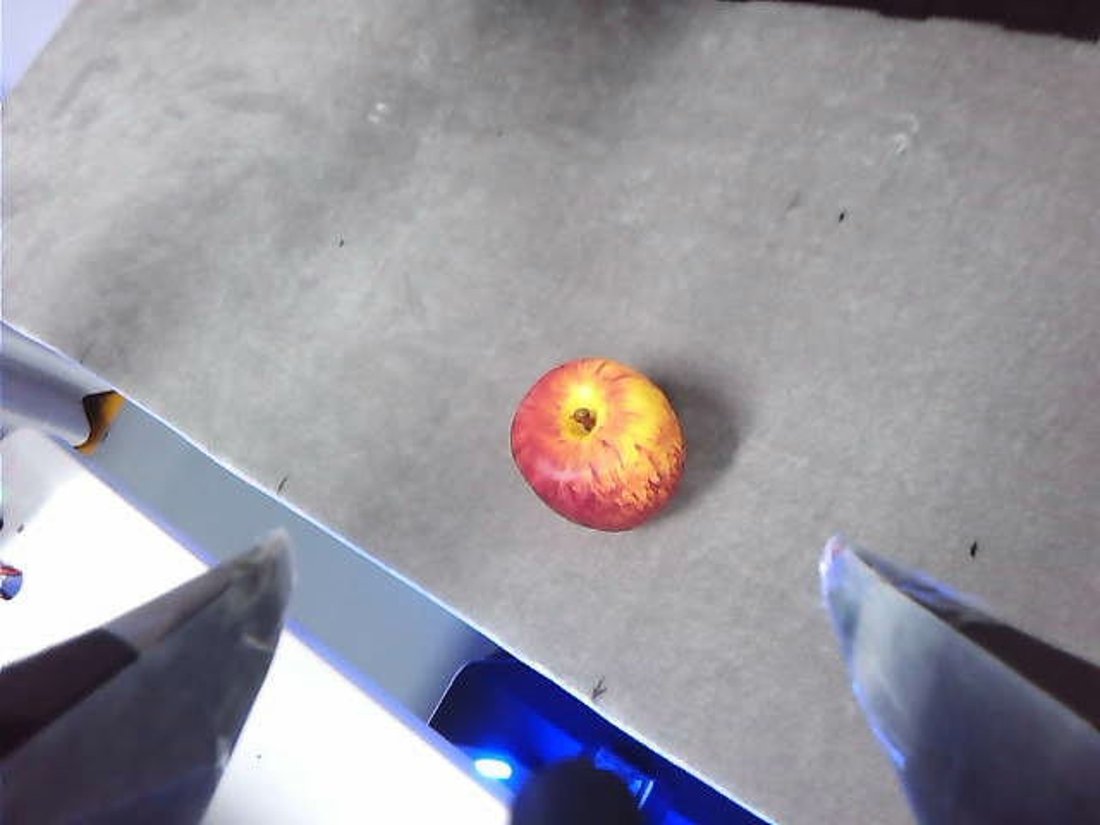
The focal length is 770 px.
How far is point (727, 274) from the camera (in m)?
0.389
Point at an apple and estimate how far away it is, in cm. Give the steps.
Pixel: (597, 437)
Edges: (537, 381), (663, 506)
Apparent span = sqrt((663 - 537)^2 + (506 - 381)^2) = 177 px
True span: about 7.6 cm
Distance from the camera = focal length * true span / apparent span = 770 * 7.6 / 177 = 33.1 cm
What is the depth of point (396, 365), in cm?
44.5
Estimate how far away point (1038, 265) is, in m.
0.336
